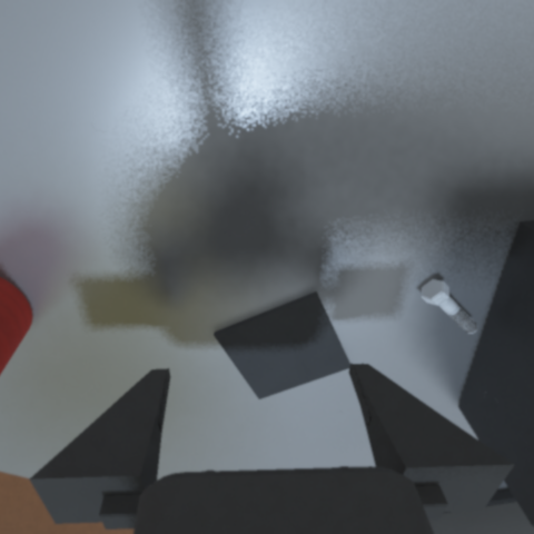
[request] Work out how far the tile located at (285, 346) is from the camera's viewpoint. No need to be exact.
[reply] It's 18cm away.
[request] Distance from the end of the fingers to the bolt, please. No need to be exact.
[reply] 8cm away.
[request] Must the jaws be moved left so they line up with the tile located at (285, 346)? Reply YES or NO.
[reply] NO
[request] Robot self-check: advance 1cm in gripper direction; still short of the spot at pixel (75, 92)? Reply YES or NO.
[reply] YES
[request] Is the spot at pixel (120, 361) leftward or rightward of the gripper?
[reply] Left, I think.
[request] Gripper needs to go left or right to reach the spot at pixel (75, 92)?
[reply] Going by the photo, left.
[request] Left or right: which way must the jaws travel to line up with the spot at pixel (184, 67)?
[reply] That's left.
